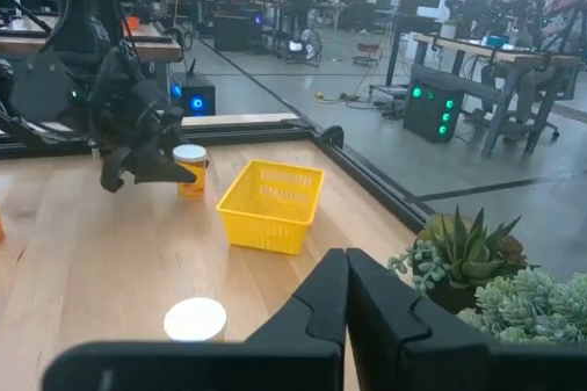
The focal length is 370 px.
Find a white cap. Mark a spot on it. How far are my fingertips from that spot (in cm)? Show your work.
Where the fingertips would meet: at (339, 269), depth ~ 10.9 cm
White cap: at (195, 318), depth ~ 27.6 cm
Ahead = object depth - fingertip depth = 27.6 - 10.9 = 16.7 cm
Right of the fingertips ~ -9.1 cm
Down from the fingertips ~ 6.6 cm
Total distance = sqrt(ahead**2 + right**2 + down**2) = sqrt(16.7**2 + (-9.1)**2 + 6.6**2) = 20.1 cm
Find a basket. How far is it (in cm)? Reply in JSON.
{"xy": [252, 219], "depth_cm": 43.6}
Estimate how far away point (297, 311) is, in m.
0.066
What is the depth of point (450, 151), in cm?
352.6
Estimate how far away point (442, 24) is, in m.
3.725
